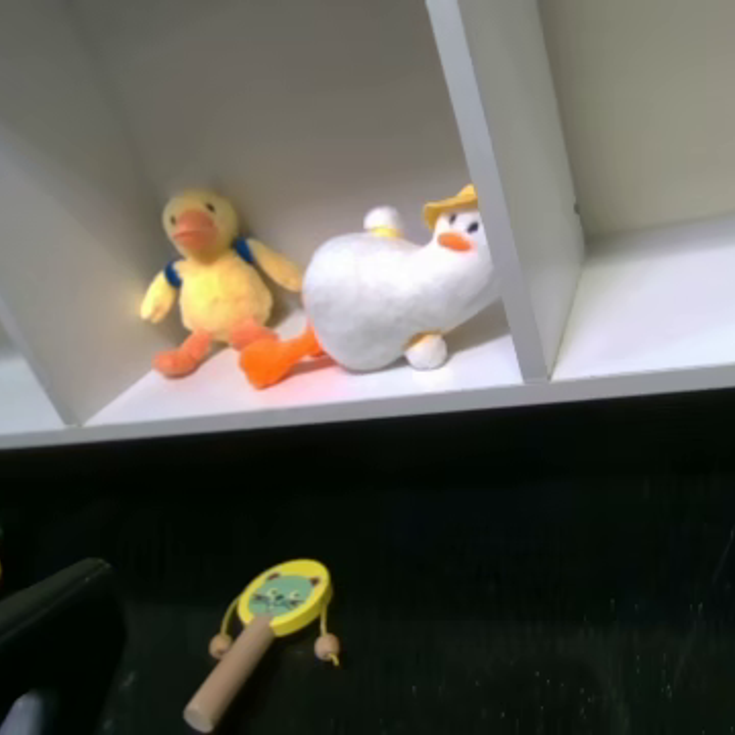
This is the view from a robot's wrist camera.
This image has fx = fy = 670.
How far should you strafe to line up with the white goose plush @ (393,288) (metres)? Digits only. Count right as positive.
-0.030
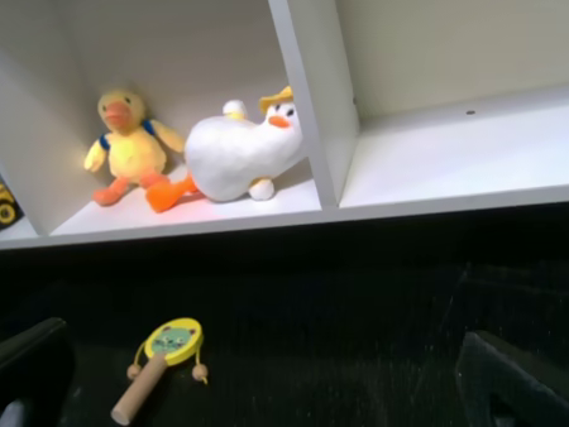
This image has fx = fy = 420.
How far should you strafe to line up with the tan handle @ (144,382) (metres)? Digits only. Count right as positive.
-0.098
